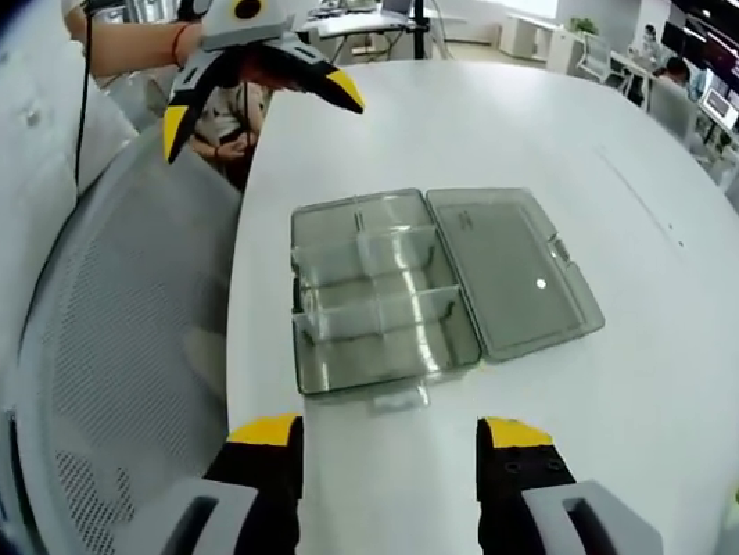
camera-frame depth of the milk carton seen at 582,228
This image doesn't seem to have a milk carton in it.
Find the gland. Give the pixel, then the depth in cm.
The camera can't see the gland from here.
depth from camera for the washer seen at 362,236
I can't tell, because I don't see any washer.
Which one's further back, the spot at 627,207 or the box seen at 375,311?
The spot at 627,207 is further.
